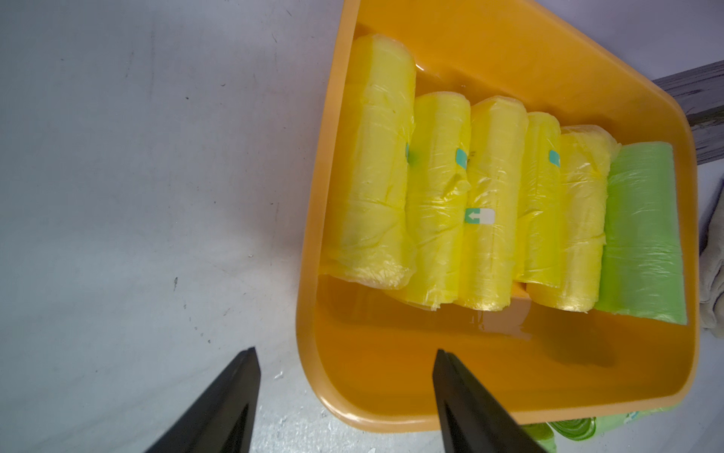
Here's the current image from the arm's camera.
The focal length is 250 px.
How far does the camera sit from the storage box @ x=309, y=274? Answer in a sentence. The depth of the storage box @ x=309, y=274 is 4.3 in.
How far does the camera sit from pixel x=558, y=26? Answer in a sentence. The depth of pixel x=558, y=26 is 6.9 in.
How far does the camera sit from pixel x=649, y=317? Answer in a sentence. The depth of pixel x=649, y=317 is 7.3 in.
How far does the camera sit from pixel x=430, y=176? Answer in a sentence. The depth of pixel x=430, y=176 is 6.3 in.
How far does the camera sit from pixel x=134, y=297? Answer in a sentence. The depth of pixel x=134, y=297 is 5.6 in.
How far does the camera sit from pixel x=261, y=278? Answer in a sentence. The depth of pixel x=261, y=278 is 6.6 in.
